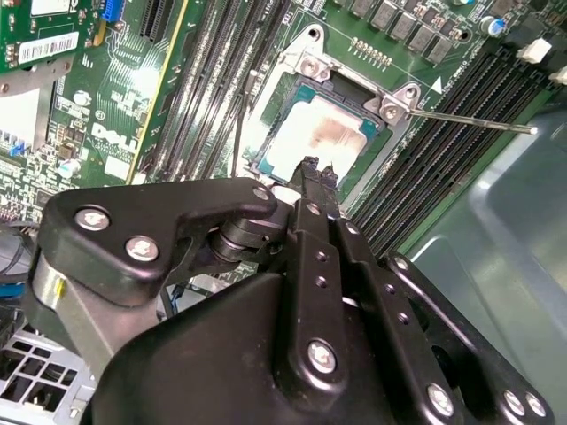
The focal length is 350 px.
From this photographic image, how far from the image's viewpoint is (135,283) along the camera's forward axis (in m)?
0.07

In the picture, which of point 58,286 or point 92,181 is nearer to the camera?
point 58,286

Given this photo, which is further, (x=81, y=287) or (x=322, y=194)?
(x=322, y=194)

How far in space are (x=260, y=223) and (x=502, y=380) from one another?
75 millimetres

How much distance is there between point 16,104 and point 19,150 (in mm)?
30

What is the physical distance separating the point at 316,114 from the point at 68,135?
0.451ft

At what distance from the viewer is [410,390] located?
0.07m

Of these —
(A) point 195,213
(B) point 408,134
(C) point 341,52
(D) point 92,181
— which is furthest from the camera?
(D) point 92,181

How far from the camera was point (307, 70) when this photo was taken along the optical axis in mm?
165

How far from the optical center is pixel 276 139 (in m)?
0.18

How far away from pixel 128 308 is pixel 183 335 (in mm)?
16

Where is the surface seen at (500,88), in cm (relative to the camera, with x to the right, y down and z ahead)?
(10.6, -5.9, 16.9)

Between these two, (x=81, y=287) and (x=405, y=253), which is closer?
(x=81, y=287)

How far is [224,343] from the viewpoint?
0.208ft

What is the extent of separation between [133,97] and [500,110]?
0.615 feet

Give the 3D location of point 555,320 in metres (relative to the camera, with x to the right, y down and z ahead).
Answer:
(0.103, 0.041, 0.131)

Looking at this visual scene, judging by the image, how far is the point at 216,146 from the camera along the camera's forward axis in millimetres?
193

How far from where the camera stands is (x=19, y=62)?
0.382 ft

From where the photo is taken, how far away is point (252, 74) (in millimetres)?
172

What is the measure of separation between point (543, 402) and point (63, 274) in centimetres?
11.2

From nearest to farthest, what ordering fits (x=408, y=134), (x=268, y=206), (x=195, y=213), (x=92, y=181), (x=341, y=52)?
(x=195, y=213) < (x=268, y=206) < (x=341, y=52) < (x=408, y=134) < (x=92, y=181)

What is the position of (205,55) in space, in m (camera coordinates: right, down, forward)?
(-0.037, -0.074, 0.167)

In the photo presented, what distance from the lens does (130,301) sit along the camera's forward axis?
0.07 meters
